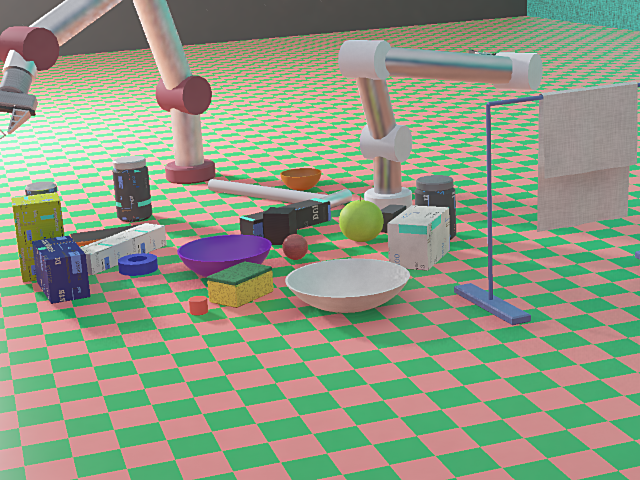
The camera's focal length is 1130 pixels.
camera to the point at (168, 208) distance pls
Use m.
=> 2.26
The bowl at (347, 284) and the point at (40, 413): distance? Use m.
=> 0.54
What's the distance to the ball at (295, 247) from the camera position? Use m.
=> 1.85
